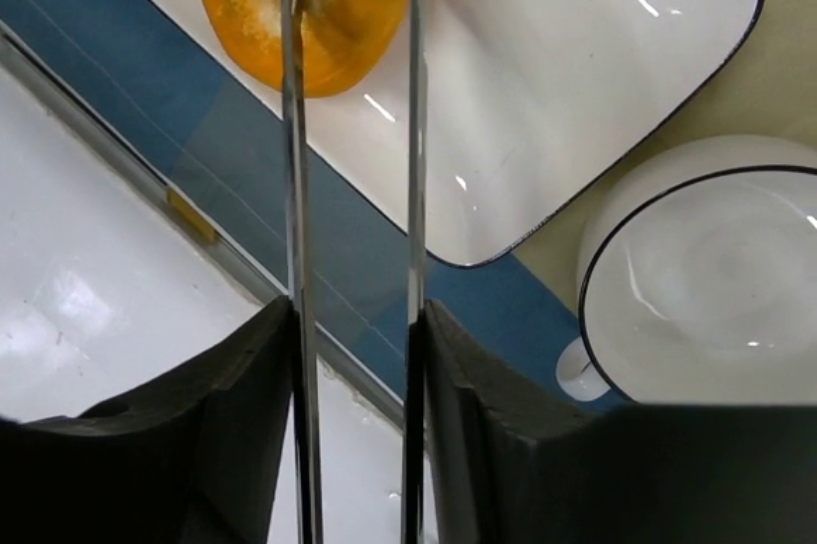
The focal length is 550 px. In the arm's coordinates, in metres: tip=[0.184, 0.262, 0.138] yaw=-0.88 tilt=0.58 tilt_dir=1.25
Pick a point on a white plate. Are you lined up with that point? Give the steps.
White plate: pixel (578, 18)
Going straight down, the gripper lands at: (445, 198)
Error right in the picture ≈ 0.046 m
Error up in the picture ≈ 0.073 m
Picture right, in the arm's axes = (cos(yaw), sin(yaw)) = (cos(-0.88), sin(-0.88)) = (0.637, -0.771)
Picture up, in the arm's axes = (-sin(yaw), cos(yaw)) = (0.771, 0.637)
Move = error right × picture right + error up × picture up = 0.046 × (0.637, -0.771) + 0.073 × (0.771, 0.637) = (0.086, 0.011) m
New position = tip + move = (0.184, 0.262) + (0.086, 0.011) = (0.270, 0.273) m
Distance to move = √(0.086² + 0.011²) = 0.087 m
Lined up (within 0.02 m)? 0.087 ≥ 0.02, so no
